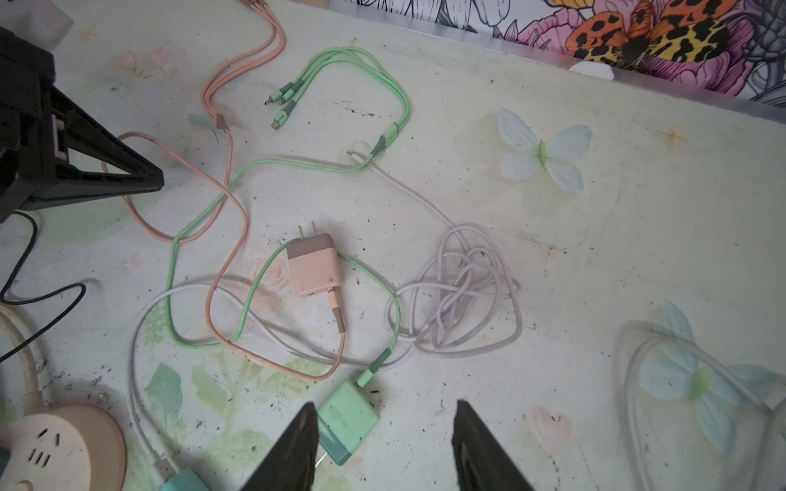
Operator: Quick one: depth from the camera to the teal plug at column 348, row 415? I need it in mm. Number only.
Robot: 214
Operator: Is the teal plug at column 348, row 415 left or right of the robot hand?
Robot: left
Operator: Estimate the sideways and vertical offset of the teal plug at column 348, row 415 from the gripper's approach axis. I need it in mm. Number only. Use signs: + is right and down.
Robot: (-27, 110)
